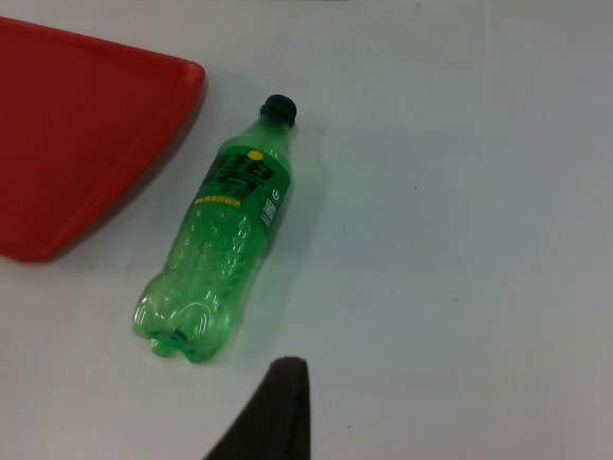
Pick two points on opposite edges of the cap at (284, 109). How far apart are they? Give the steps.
Real span ≈ 2.8 cm
Edges: (265, 101), (295, 115)
Span in the image = √((295 - 265)² + (115 - 101)²) = 33 px
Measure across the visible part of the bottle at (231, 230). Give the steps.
Real span ≈ 6.0 cm
Edges: (189, 208), (264, 248)
Span in the image = √((264 - 189)² + (248 - 208)²) = 85 px
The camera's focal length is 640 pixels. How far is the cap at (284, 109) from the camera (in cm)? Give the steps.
Distance from the camera = focal length · real span / span in the image = 640 · 2.8 / 33 = 54.3 cm
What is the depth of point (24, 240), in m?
0.504
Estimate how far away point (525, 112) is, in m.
0.585
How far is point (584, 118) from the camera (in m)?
0.576
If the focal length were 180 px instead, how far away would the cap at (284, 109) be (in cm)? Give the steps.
Distance from the camera = focal length · real span / span in the image = 180 · 2.8 / 33 = 15.3 cm
